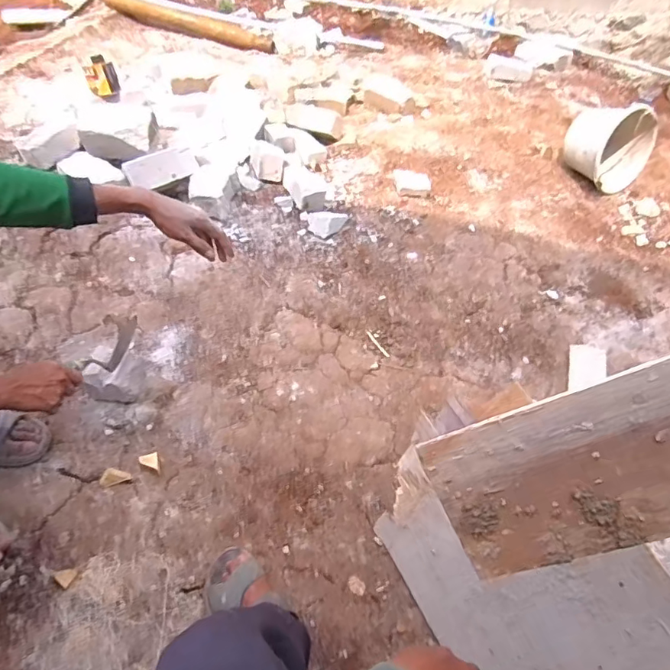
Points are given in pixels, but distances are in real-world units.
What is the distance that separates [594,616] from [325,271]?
1.066 meters

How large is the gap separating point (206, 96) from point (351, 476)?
1478 millimetres

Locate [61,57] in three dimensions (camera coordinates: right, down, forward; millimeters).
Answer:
(-1111, -1125, 2260)

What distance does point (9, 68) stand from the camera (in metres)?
2.174

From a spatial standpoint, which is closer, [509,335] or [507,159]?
[509,335]

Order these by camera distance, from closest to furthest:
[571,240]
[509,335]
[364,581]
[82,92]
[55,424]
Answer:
[364,581] → [55,424] → [509,335] → [571,240] → [82,92]

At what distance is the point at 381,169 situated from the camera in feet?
5.833

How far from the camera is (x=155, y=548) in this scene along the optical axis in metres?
0.914

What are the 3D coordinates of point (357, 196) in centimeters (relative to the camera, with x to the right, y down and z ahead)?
(7.8, -44.3, 168.2)

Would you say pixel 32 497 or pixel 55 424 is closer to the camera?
pixel 32 497

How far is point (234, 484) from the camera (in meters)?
0.999

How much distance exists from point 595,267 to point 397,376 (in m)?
0.781

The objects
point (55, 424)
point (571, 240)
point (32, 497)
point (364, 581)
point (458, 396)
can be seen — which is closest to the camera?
point (458, 396)

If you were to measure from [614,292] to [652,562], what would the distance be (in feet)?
3.564

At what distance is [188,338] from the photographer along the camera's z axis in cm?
128.1

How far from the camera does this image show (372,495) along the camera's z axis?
0.982 meters

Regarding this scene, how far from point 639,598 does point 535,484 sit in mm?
269

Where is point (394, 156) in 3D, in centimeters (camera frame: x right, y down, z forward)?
(21.8, -62.7, 184.6)

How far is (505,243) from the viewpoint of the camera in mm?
1520

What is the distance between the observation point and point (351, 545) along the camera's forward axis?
3.028 ft

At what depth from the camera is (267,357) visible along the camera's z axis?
1.236 meters

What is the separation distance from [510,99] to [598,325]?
4.659 feet

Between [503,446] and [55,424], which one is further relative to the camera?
[55,424]
